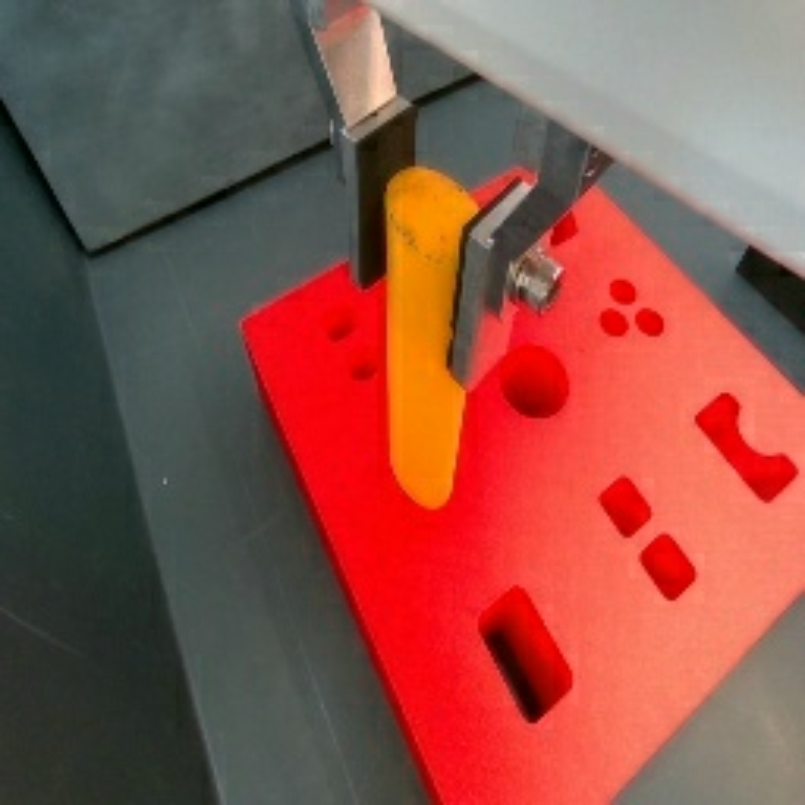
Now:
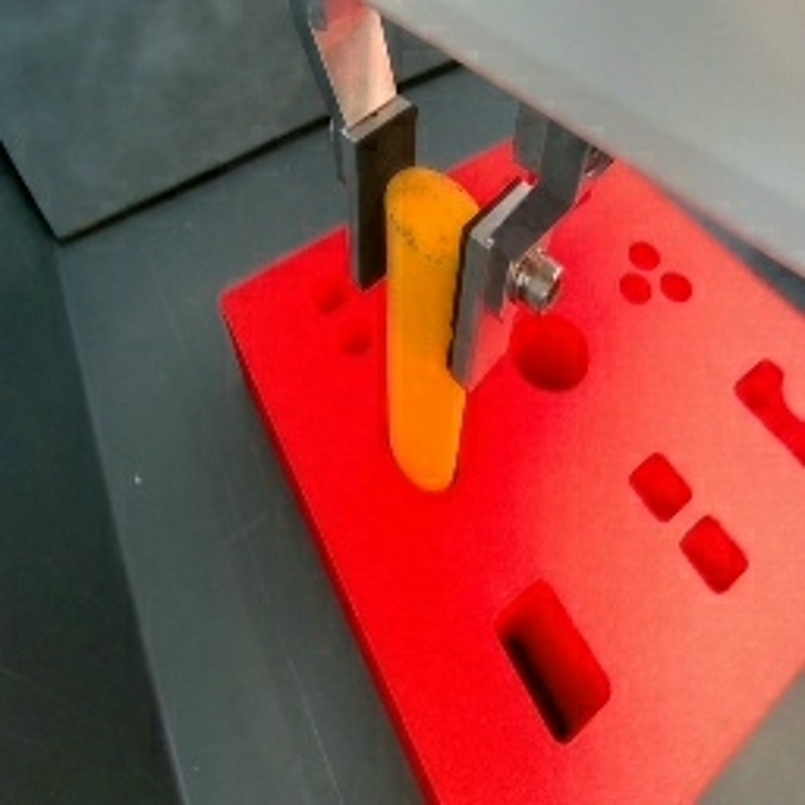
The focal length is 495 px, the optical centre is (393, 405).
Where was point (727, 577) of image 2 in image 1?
[678, 586]
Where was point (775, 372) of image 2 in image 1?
[733, 404]
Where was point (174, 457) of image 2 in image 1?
[197, 461]
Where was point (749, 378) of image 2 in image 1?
[710, 410]
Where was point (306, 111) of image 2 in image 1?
[317, 132]
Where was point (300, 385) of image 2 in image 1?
[312, 405]
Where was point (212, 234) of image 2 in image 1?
[229, 250]
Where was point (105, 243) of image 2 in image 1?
[130, 257]
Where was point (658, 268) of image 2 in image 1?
[635, 305]
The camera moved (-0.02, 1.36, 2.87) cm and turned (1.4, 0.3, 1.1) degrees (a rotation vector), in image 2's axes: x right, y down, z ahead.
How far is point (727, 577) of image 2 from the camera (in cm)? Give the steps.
Match in image 1: (678, 586)
Lens distortion: small, but non-square pixels can throw off triangulation
Estimated depth ≈ 18.3 cm
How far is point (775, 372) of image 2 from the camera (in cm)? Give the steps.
Match in image 1: (733, 404)
Lens distortion: small
Without the rotation = (733, 404) rotated by (-1.4, -0.3, -1.1) degrees = (729, 410)
Parallax in x = 729 − 775 = -46 px
Pixels from centre = 729 − 393 = 336 px
Depth = (focal length × move right − pixels from centre × move ahead) ÷ parallax = (495 × (-0.02) − 336 × 2.87) ÷ (-46) = (-9.9 − 964.32) ÷ (-46) = -974.22 ÷ (-46) = 21.2 cm
